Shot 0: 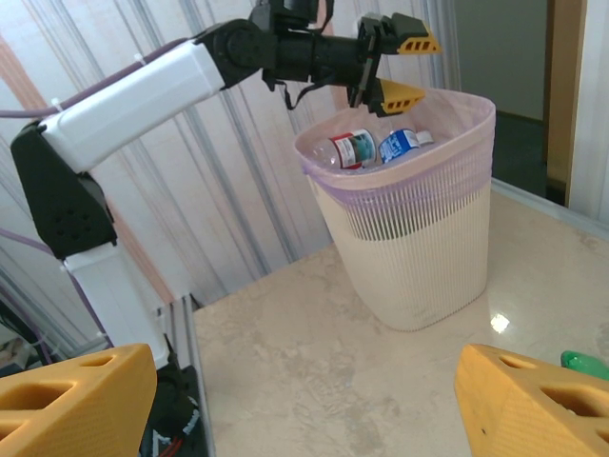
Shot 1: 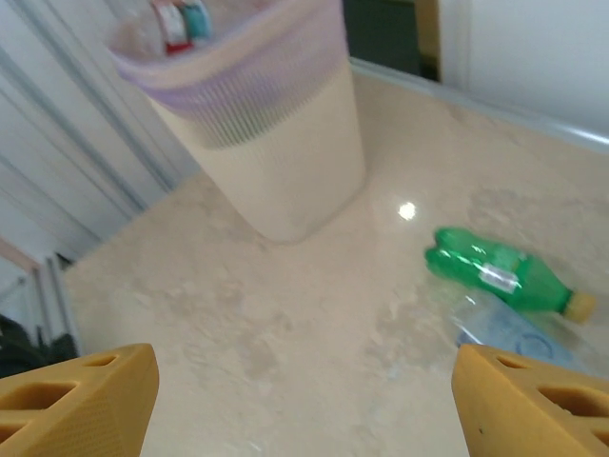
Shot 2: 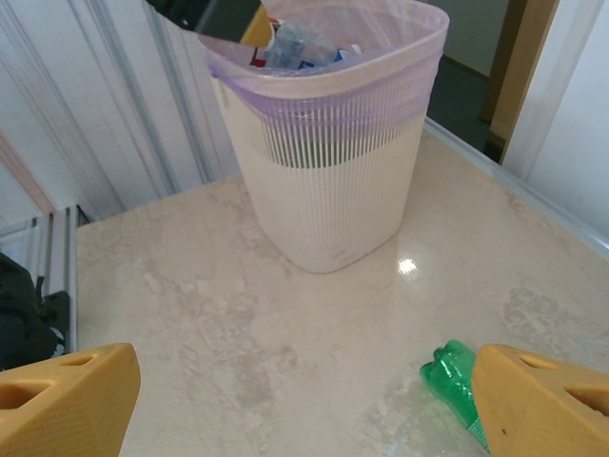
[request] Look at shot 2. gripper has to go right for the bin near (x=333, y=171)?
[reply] Yes.
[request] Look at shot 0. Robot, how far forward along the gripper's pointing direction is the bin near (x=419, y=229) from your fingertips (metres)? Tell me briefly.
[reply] Around 0.356m to go.
